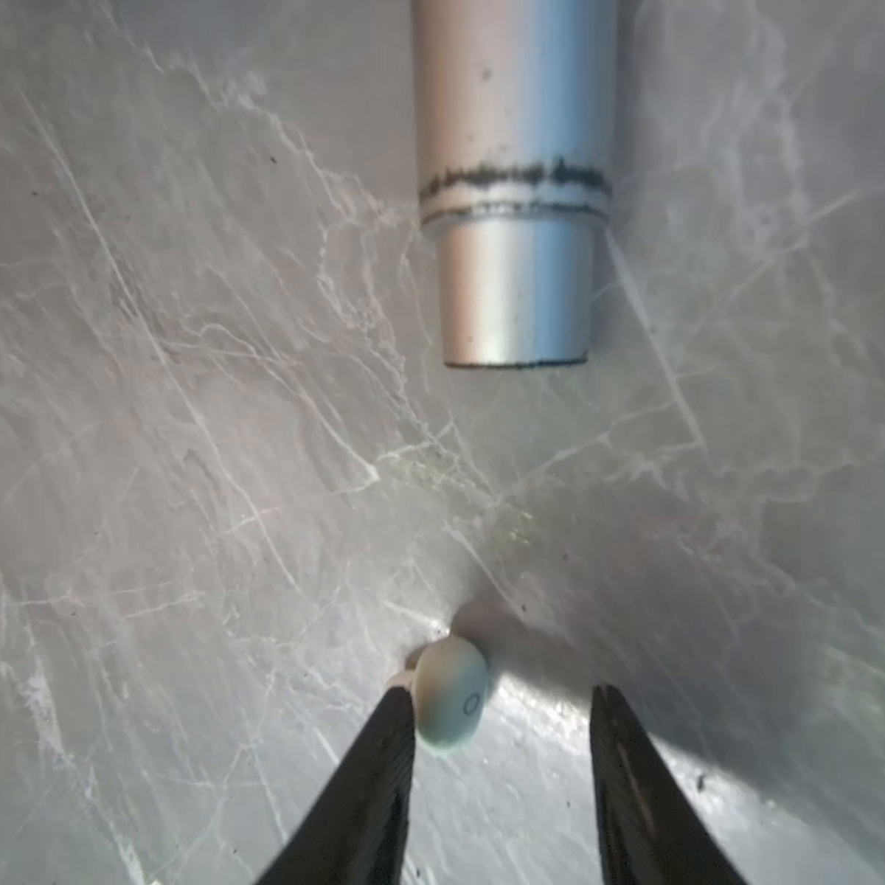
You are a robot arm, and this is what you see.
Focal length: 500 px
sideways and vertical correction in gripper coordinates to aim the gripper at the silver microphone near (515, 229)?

right: 0.3 centimeters and up: 7.9 centimeters

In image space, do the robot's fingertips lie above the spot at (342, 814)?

yes

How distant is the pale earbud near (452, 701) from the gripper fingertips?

1.1 centimeters

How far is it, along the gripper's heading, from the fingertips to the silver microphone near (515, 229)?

1.4 centimeters

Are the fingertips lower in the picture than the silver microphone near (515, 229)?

yes

